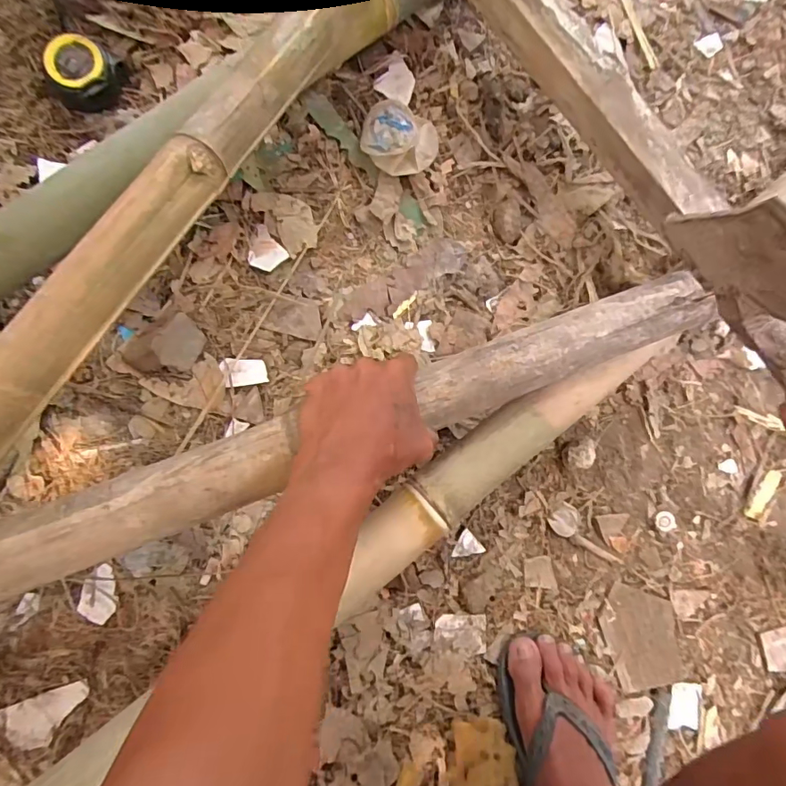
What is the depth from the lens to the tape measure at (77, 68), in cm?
53.1
